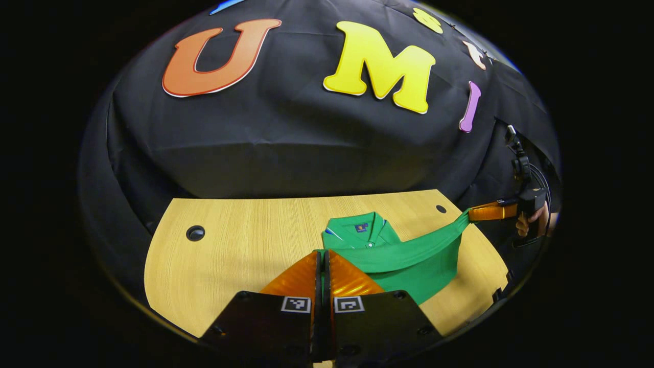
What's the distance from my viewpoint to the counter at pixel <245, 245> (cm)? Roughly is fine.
~32 centimetres
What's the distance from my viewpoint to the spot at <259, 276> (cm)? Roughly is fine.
~26 centimetres
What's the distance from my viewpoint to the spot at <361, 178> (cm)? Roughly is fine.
~52 centimetres
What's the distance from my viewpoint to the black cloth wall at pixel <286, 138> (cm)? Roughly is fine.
~38 centimetres
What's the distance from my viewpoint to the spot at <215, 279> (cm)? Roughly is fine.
~22 centimetres
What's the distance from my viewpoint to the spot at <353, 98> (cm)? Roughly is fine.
~36 centimetres
